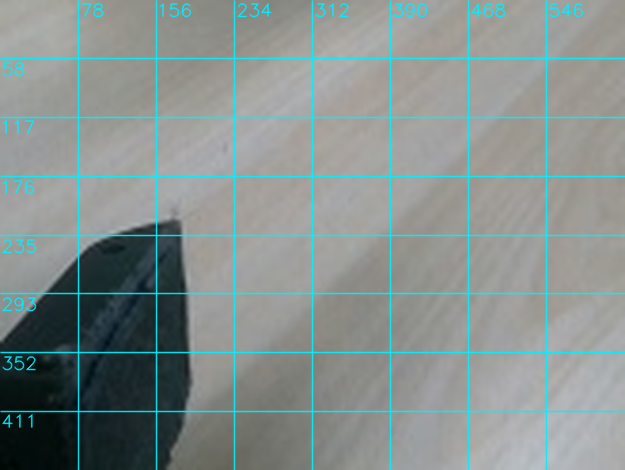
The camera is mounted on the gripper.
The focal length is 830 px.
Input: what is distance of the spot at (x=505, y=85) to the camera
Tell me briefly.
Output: The depth of the spot at (x=505, y=85) is 21.3 centimeters.
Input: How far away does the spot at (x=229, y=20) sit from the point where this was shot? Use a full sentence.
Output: The photo places the spot at (x=229, y=20) at a depth of 18.9 centimeters.
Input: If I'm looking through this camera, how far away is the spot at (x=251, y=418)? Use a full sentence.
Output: Looking through the camera, the spot at (x=251, y=418) is about 15.1 centimeters away.
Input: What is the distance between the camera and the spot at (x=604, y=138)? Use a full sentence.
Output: From the viewpoint of this photo, the spot at (x=604, y=138) is 21.7 centimeters away.
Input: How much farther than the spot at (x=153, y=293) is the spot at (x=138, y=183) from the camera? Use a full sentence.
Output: The offset in depth of the spot at (x=138, y=183) relative to the spot at (x=153, y=293) is 7.7 centimeters.
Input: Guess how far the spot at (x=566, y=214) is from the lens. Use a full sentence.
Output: The spot at (x=566, y=214) lies at roughly 20.0 centimeters from the camera.
